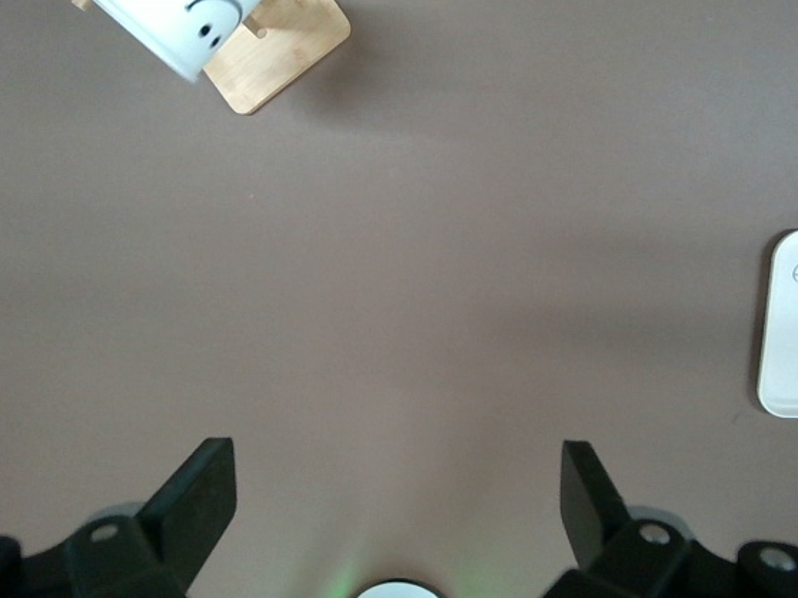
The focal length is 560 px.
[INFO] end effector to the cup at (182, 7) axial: 179 mm
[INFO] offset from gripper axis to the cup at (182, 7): Left by 139 mm, up by 197 mm
